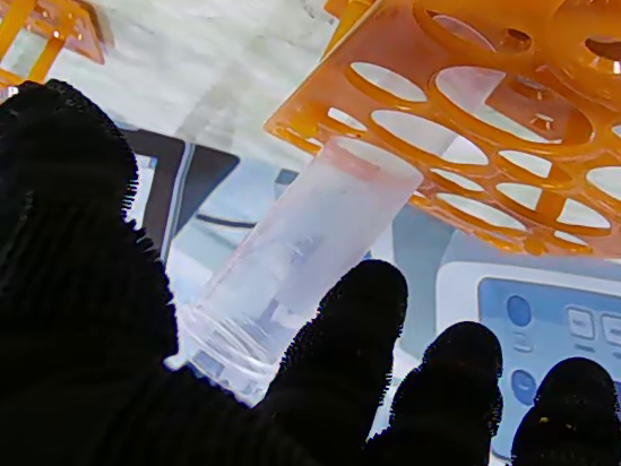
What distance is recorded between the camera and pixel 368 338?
145 mm

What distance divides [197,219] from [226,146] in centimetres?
24.3

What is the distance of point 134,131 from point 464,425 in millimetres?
836

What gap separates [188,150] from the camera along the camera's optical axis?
0.85m

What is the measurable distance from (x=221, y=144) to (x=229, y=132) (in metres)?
0.07

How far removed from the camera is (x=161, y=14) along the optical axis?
301mm

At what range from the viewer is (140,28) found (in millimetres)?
339

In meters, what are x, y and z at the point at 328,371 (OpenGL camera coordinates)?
(0.004, -0.030, -0.137)

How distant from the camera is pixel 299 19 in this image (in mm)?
243

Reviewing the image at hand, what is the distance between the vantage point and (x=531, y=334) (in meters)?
0.58

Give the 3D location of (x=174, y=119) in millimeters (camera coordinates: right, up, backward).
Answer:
(-116, 101, -556)

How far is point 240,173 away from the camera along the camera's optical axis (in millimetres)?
809

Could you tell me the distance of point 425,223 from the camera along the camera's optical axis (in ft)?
2.20

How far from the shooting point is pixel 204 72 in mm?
374

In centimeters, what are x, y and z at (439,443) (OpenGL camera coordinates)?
(2.7, -4.4, -12.9)
